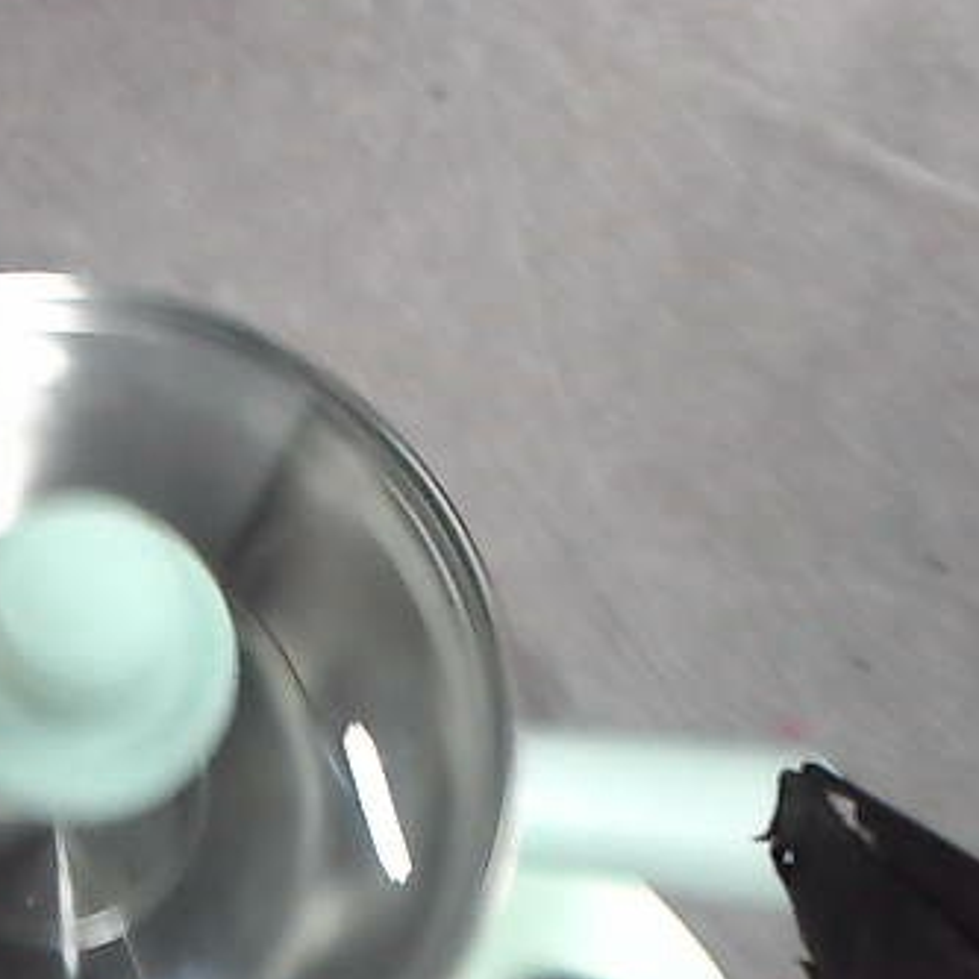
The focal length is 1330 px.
<question>How long is a straight line from the fingertips to the lid at (x=45, y=548)? Reply in plain English.</question>
<answer>The gap between the jaw tips and the lid at (x=45, y=548) is about 8.5 cm.</answer>
<question>If I wanted my jaws lined up with the mint-green knob, how far would I slide sideways? Reply in plain English.</question>
<answer>With respect to the gripper tips, the lateral displacement of the mint-green knob is 4.0 cm to the left.</answer>
<question>how far do the fingers have to go forward to get to the mint-green knob
Reply in plain English.</question>
<answer>Along where the gripper points, the separation between its tips and the mint-green knob is 6.4 cm.</answer>
